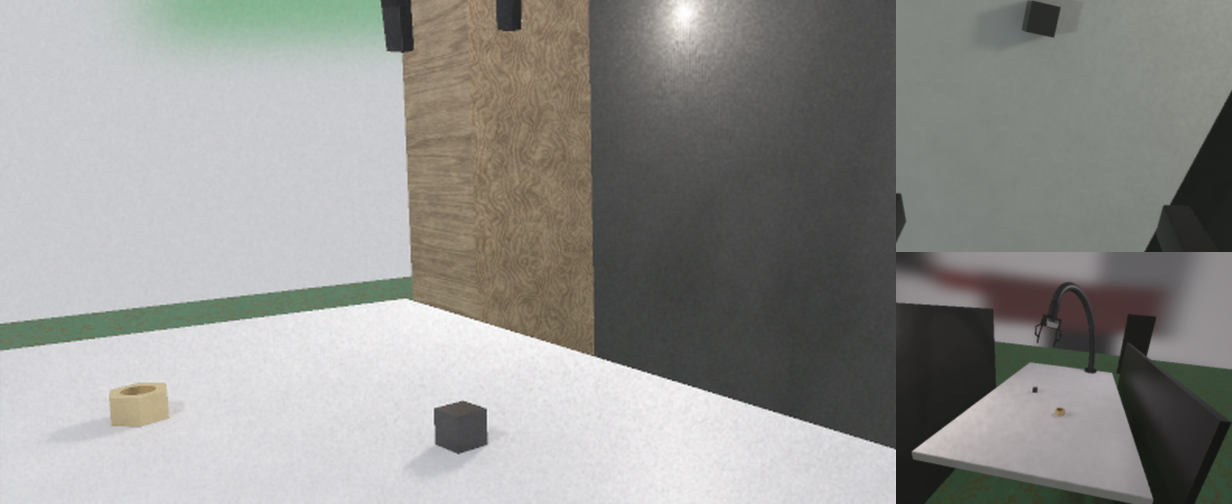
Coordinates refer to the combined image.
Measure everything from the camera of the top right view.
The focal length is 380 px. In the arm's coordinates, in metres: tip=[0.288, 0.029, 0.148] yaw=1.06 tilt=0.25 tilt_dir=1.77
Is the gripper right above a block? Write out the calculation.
Block: at (1041, 18)
Spot straight below the gripper: (984, 77)
Offset right in the picture ≈ 0.043 m
Offset up in the picture ≈ 0.050 m
Picture right, in the arm's axes = (cos(yaw), sin(yaw)) = (cos(1.06), sin(1.06)) = (0.489, 0.872)
Picture up, in the arm's axes = (-sin(yaw), cos(yaw)) = (-0.872, 0.489)
Move = offset right · picture right + offset up · picture up = 0.043 · (0.489, 0.872) + 0.050 · (-0.872, 0.489) = (-0.023, 0.062) m
New position = tip + move = (0.288, 0.029) + (-0.023, 0.062) = (0.265, 0.091) m
Distance to move = √((-0.023)² + 0.062²) = 0.066 m
Lined up (within 0.02 m)? 0.066 ≥ 0.02, so no
